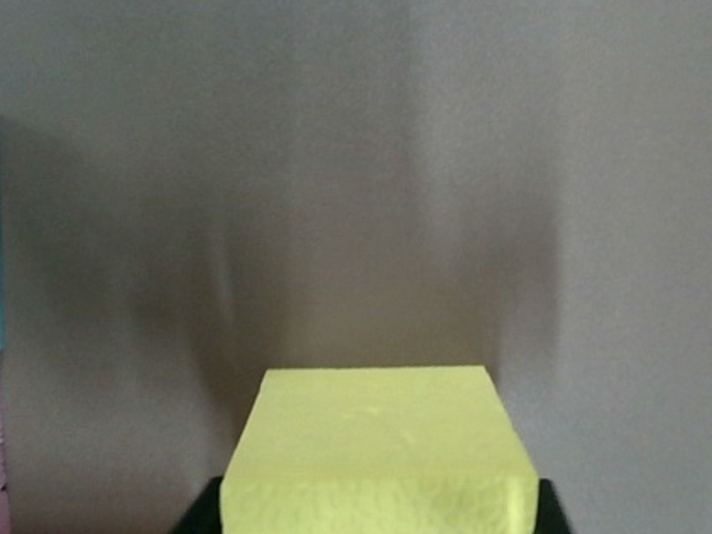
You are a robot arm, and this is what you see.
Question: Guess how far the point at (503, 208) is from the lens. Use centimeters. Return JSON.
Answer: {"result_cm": 16.9}

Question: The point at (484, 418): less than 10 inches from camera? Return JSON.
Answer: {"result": true}

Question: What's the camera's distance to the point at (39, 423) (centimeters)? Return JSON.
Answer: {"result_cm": 18.3}

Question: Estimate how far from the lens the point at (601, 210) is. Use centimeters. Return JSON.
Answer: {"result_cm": 16.9}

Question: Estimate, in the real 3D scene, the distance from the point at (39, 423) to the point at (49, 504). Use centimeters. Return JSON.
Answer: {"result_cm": 2.4}

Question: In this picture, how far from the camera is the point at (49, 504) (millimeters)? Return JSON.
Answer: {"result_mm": 187}

